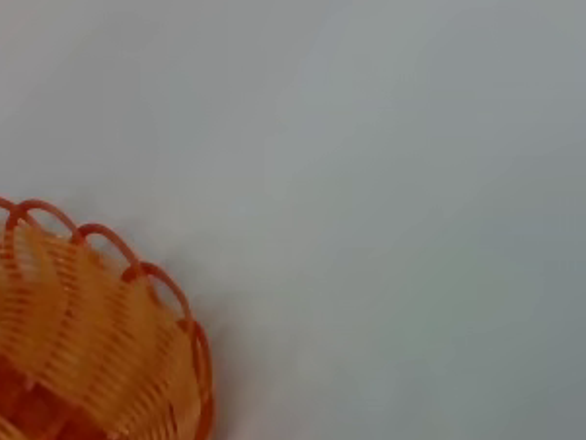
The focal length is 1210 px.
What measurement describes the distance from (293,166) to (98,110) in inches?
3.90

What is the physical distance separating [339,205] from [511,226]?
61 millimetres

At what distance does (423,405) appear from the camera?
0.39m

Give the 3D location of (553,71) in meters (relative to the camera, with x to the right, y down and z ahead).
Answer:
(0.091, -0.052, 0.437)

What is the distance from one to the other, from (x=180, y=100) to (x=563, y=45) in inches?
5.87

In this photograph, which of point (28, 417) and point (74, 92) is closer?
point (28, 417)

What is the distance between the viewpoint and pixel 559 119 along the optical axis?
42.7 centimetres

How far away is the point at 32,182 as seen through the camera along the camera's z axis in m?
0.50

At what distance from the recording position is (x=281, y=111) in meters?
0.47

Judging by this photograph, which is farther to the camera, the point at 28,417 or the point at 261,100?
the point at 261,100

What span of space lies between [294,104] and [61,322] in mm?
145

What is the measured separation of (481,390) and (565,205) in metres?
0.07

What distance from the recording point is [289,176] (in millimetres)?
451

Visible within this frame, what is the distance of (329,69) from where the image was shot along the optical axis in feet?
1.54

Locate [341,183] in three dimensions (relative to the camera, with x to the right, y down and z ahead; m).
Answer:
(0.018, -0.013, 0.441)

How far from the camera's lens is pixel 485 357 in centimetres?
39.4

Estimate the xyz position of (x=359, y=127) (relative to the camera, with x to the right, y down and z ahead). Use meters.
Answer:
(0.024, -0.034, 0.452)

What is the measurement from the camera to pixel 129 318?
0.38m

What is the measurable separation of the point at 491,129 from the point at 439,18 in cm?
5.6

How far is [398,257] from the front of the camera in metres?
0.42
